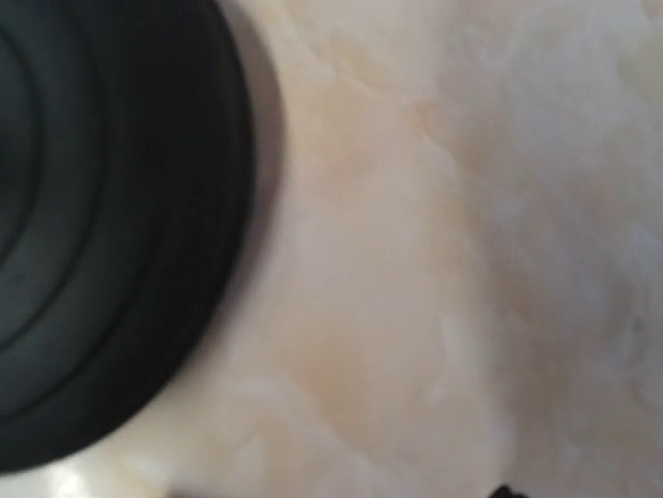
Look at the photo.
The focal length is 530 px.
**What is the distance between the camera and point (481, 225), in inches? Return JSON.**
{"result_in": 3.9}

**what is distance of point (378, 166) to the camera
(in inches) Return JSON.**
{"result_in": 3.8}

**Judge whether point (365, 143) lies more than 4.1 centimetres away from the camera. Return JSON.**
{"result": true}

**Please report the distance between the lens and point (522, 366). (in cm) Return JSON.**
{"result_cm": 10.2}

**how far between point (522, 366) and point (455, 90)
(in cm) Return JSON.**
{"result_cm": 5.7}

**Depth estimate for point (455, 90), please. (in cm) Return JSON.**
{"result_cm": 9.9}

